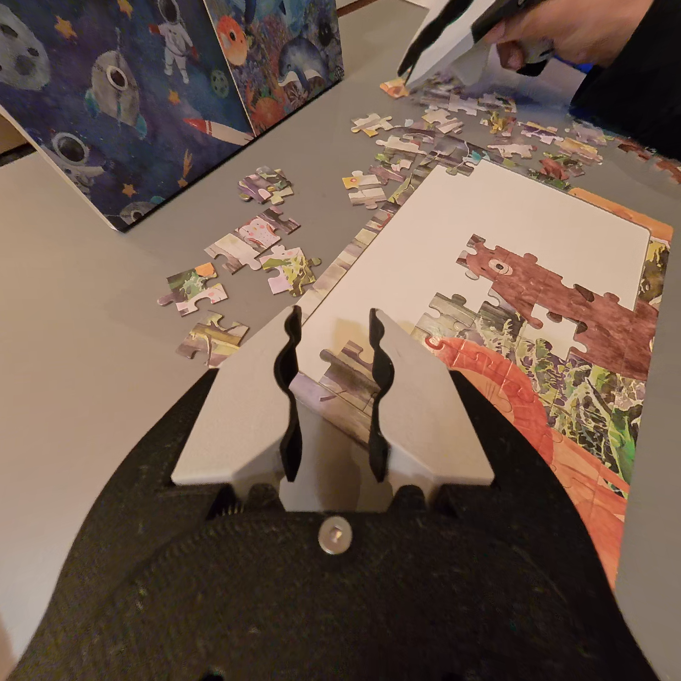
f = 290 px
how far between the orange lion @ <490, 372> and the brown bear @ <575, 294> 9.9 centimetres.
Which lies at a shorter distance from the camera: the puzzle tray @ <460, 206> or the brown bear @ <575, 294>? The brown bear.
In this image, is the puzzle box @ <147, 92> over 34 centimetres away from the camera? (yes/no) No.
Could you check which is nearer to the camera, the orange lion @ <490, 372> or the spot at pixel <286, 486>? The spot at pixel <286, 486>.
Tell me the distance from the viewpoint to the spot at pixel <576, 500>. 15.1 centimetres.
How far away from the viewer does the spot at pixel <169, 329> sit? 18.2 centimetres.
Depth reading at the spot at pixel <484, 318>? 19.8 centimetres.
